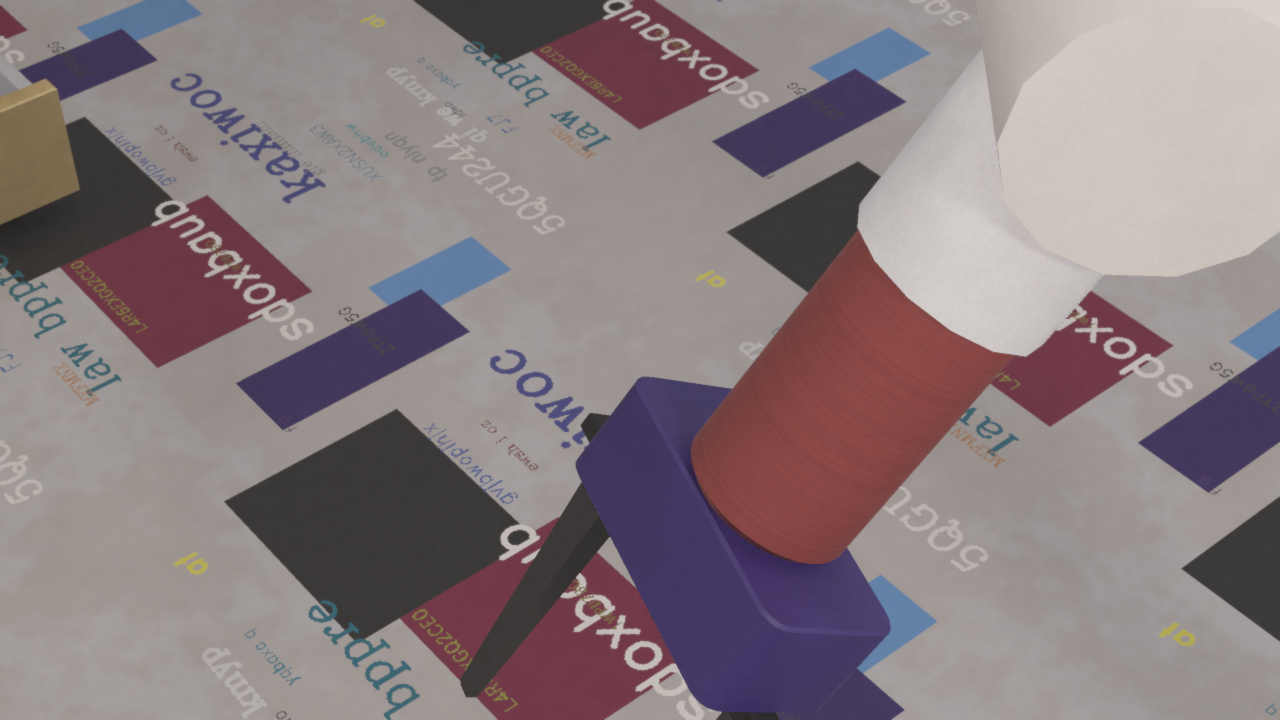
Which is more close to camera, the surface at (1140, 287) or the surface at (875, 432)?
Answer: That would be the surface at (875, 432).
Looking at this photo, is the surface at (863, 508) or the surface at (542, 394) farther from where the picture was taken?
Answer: The surface at (542, 394) is farther.
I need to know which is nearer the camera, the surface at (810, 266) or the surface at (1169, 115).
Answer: The surface at (1169, 115) is in front.
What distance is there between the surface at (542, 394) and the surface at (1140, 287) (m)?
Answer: Just about 0.325 metres.
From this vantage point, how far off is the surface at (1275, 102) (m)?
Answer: Looks like 0.426 metres.
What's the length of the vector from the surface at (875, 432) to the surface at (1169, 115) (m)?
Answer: Around 0.106 metres, point to point.
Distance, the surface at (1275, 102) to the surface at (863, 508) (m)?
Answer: About 0.142 metres.
